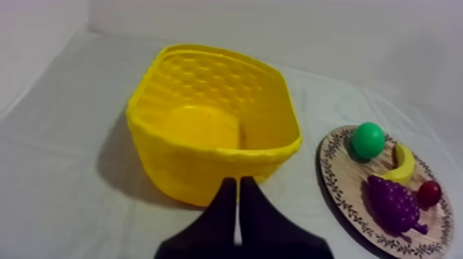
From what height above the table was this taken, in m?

0.282 m

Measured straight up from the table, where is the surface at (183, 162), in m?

0.082 m

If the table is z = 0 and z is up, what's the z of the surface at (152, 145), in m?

0.088 m

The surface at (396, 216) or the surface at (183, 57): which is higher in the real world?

The surface at (183, 57)

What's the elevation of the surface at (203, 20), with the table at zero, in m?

0.075 m

